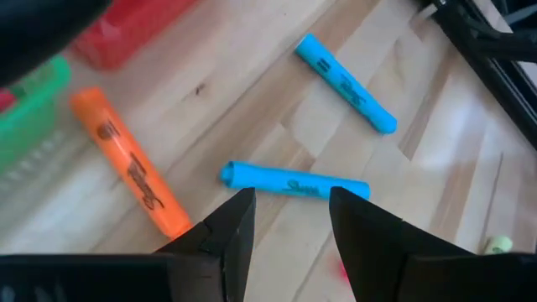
Q1. To make the orange marker at x=96, y=113 as far from the camera as the blue marker at x=312, y=51, which way would the orange marker at x=96, y=113 need to move, toward the camera or away from the camera?
A1. Away from the camera

Q2. Assuming the orange marker at x=96, y=113 and the blue marker at x=312, y=51 were identical in real size, which would cover more pixels, the blue marker at x=312, y=51 or the orange marker at x=96, y=113?
A2. The orange marker

Q3. From the camera's perspective, is 'to the left of the orange marker at x=96, y=113' a wrong description of where the blue marker at x=312, y=51 is?
A3. Yes

Q4. Which of the image's two halves, right or left, should you print if you want the part of the red basket at x=140, y=24 out of the print?
A4. Right

Q5. Which way, left or right in the image, would the orange marker at x=96, y=113 be shoved if the blue marker at x=312, y=51 were pushed straight into it?
A5. Left

Q6. Going from the bottom of the image toward the top, which do you get to later: the orange marker at x=96, y=113 or the blue marker at x=312, y=51?
A6. The blue marker

